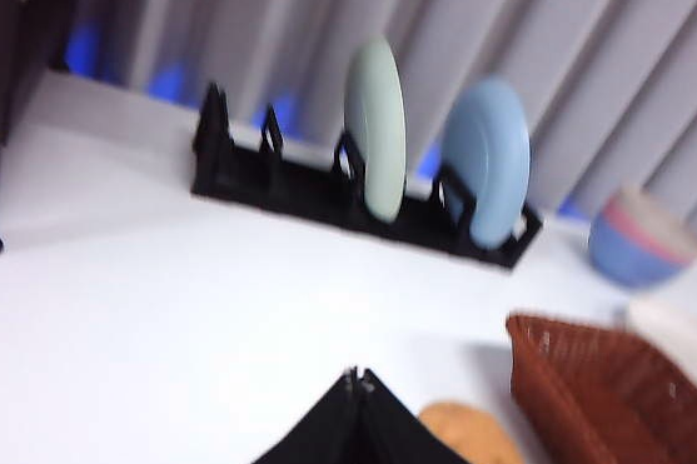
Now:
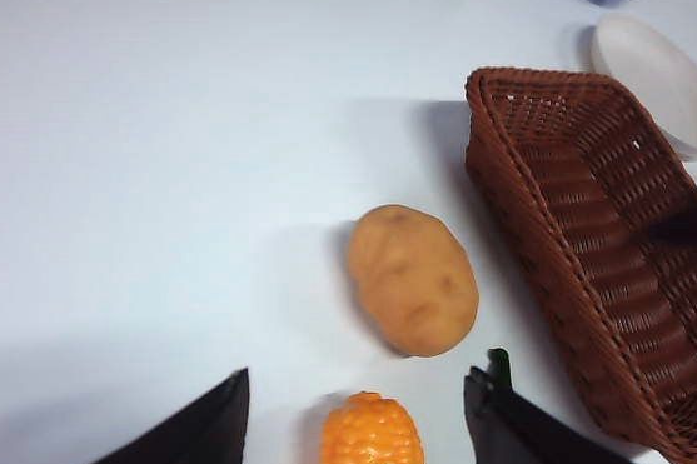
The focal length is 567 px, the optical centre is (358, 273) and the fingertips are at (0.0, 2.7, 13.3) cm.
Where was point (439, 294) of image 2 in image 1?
out of view
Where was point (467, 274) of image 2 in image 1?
[516, 460]
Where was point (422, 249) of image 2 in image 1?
[475, 430]
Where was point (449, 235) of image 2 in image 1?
[498, 428]
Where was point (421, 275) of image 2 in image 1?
[475, 451]
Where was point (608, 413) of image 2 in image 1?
out of view
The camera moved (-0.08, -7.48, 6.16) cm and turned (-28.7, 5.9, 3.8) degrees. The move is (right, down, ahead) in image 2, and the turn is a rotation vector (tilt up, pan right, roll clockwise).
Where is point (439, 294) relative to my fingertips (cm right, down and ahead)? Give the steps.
Same point in image 1: out of view, so can't triangulate
Estimated depth ≈ 29.7 cm
Right of the camera = (x − centre x) × depth ÷ focal length = (439 − 358) × 29.7 ÷ 567 = 4.2 cm
Down from the camera = (y − centre y) × depth ÷ focal length = (294 − 273) × 29.7 ÷ 567 = 1.1 cm
From the fingertips = (right, down, depth) − fingertips = (4.2, 1.1, 29.7) − (0.0, 2.7, 13.3) = (4.2, -1.6, 16.4) cm
Between the fingers? no
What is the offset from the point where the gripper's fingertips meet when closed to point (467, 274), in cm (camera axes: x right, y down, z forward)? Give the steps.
Same point in image 1: (516, 460)
Lens distortion: small
With the camera's turn undone = (516, 460) rotated by (28.7, -5.9, -3.8) degrees = (452, 159)
Shift in y = 159 − 274 = -115 px
Pixels from centre = 159 − 273 = -114 px
Depth = (focal length × move down − pixels from centre × move ahead) ÷ shift = (567 × (-7.48) − (-114) × 6.16) ÷ (-115) = (-4241.16 − (-702.24)) ÷ (-115) = -3538.92 ÷ (-115) = 30.8 cm
Right of the camera = (x − centre x) × depth ÷ focal length = (467 − 358) × 30.8 ÷ 567 = 5.9 cm
Down from the camera = (y − centre y) × depth ÷ focal length = (274 − 273) × 30.8 ÷ 567 = 0.1 cm
From the fingertips = (right, down, depth) − fingertips = (5.9, 0.1, 30.8) − (0.0, 2.7, 13.3) = (5.9, -2.6, 17.5) cm
Between the fingers? no
